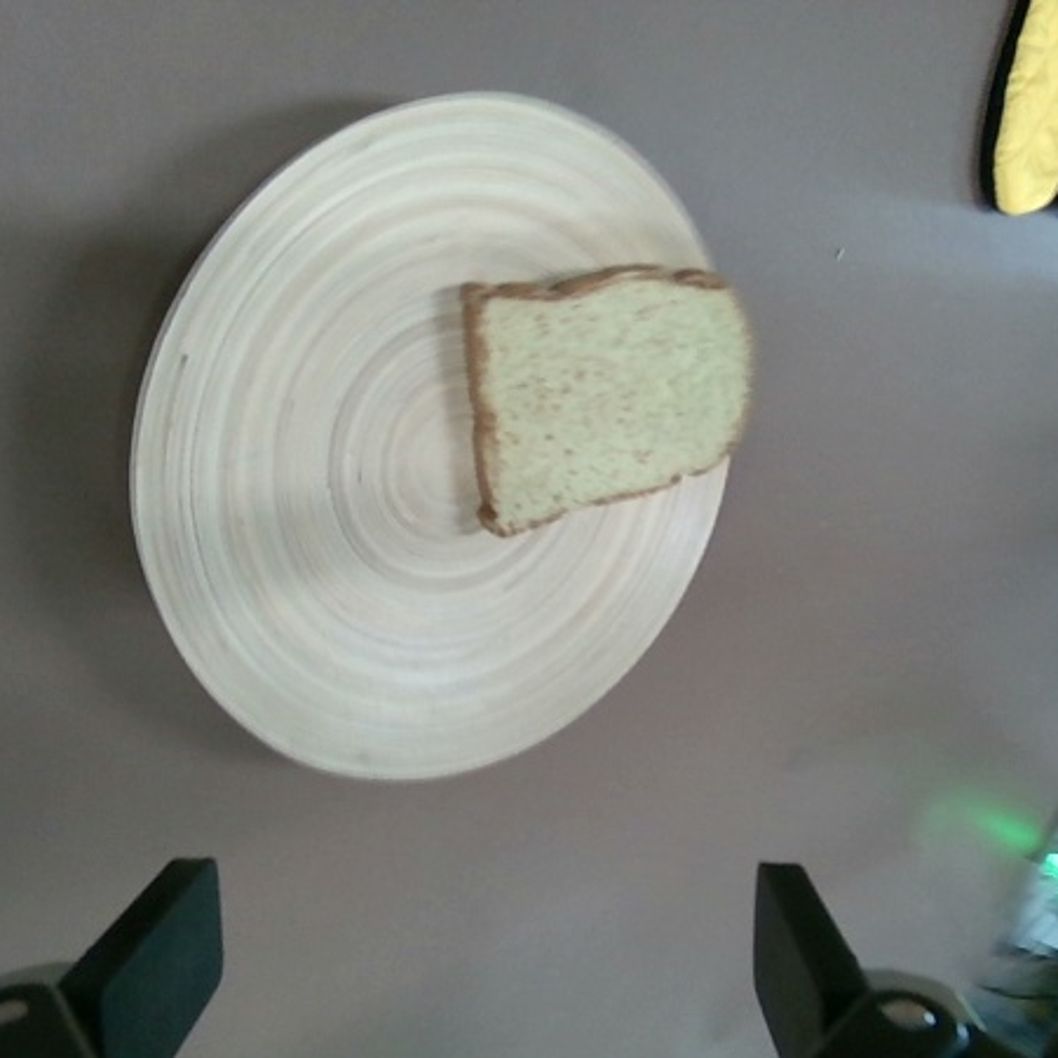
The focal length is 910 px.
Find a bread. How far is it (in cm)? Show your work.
Position in the image: (613, 374)
Edges: (597, 272), (623, 498)
Span in pixels = sqrt((623 - 597)**2 + (498 - 272)**2) = 227 px
Actual span ~ 11.0 cm
Depth = focal length * actual span / span in pixels = 910 * 11.0 / 227 = 44.1 cm
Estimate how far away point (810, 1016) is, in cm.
11.7
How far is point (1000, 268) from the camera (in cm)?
66.4
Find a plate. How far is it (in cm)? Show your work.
Position in the image: (336, 597)
Edges: (395, 110), (454, 773)
Span in pixels = sqrt((454 - 395)**2 + (773 - 110)**2) = 666 px
Actual span ~ 29.3 cm
Depth = focal length * actual span / span in pixels = 910 * 29.3 / 666 = 40.0 cm
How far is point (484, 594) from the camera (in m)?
0.46
